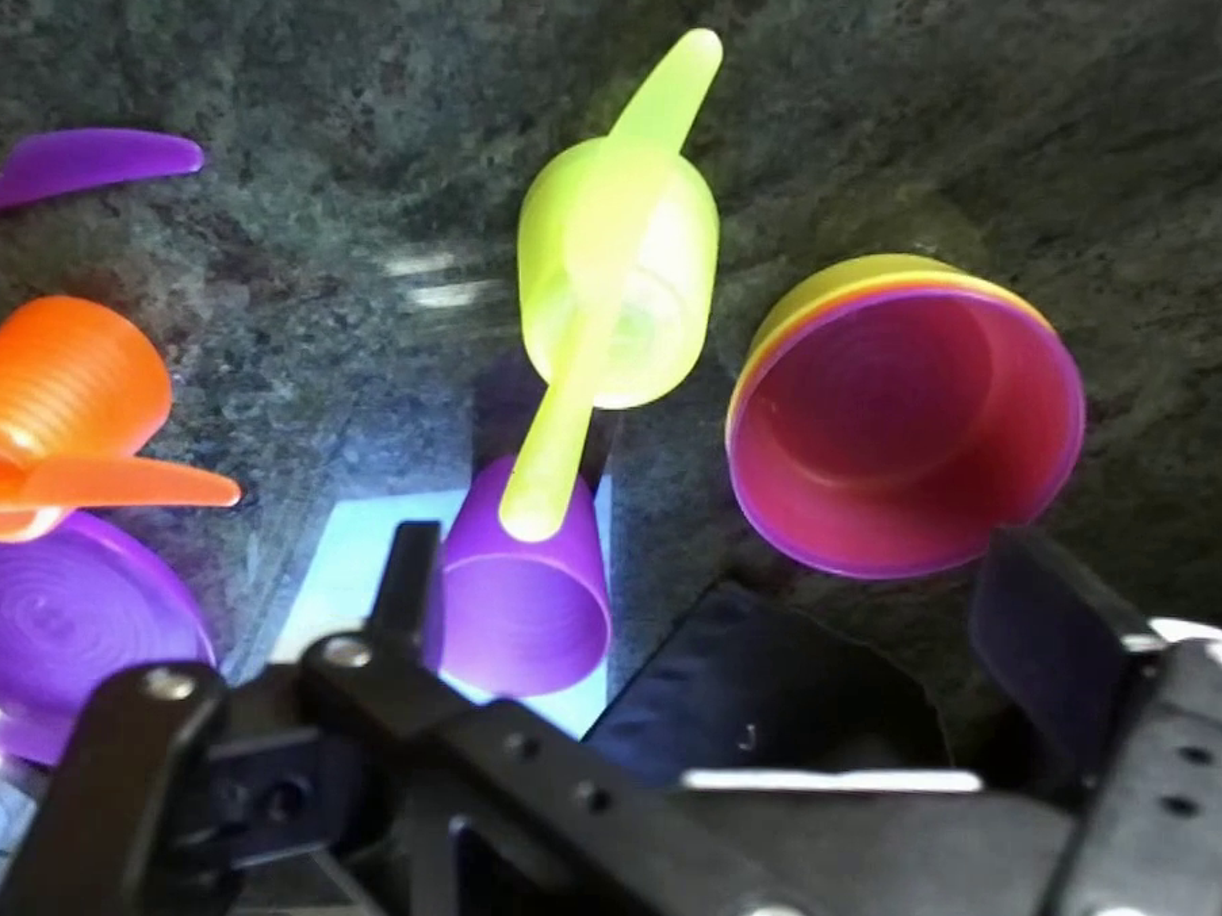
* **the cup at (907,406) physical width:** 12.4 centimetres
